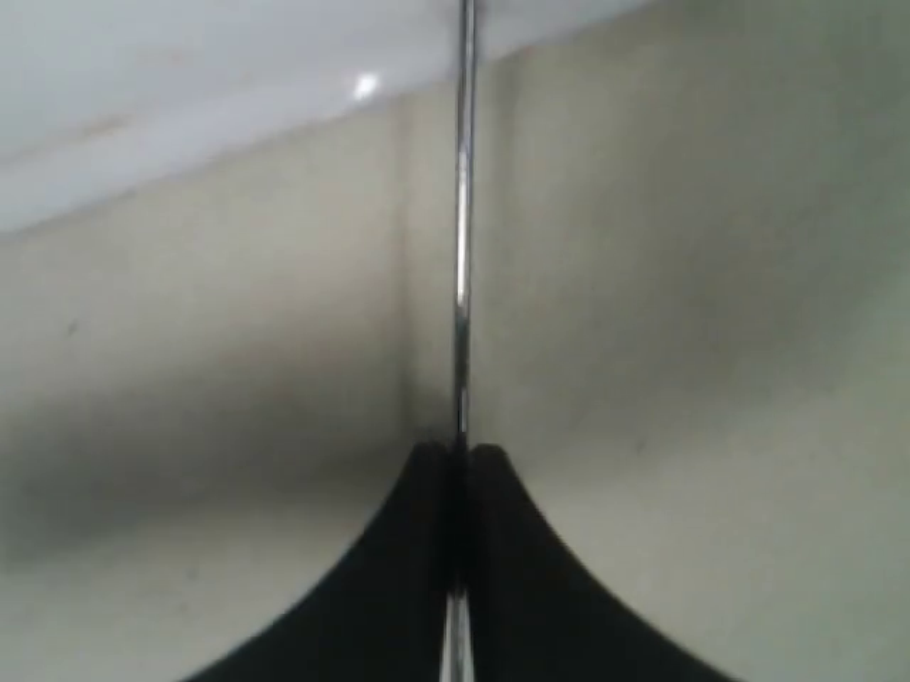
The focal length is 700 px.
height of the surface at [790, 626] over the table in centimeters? 0.0 cm
